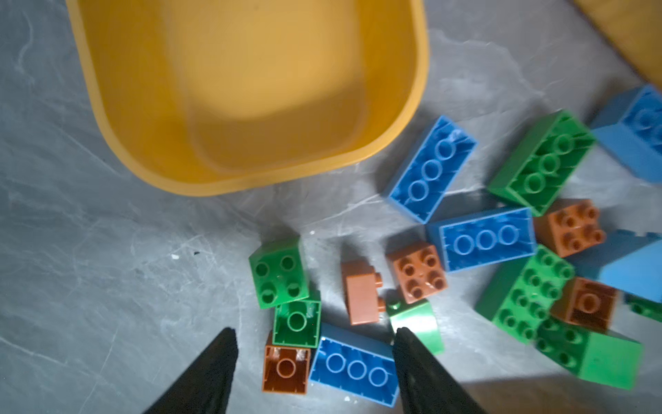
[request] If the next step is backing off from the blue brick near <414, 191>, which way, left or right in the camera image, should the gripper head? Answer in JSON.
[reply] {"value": "left"}
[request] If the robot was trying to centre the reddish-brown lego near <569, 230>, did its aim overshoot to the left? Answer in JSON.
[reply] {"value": "yes"}
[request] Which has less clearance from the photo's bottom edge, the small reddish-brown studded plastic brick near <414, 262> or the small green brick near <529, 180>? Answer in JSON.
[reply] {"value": "the small reddish-brown studded plastic brick"}
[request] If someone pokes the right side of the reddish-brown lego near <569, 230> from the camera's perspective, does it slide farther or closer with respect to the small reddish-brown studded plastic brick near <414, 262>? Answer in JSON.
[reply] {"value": "closer"}
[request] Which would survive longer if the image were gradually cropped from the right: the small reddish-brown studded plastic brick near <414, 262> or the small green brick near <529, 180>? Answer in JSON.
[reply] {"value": "the small reddish-brown studded plastic brick"}
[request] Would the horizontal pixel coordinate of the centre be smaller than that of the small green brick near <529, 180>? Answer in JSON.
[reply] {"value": "yes"}
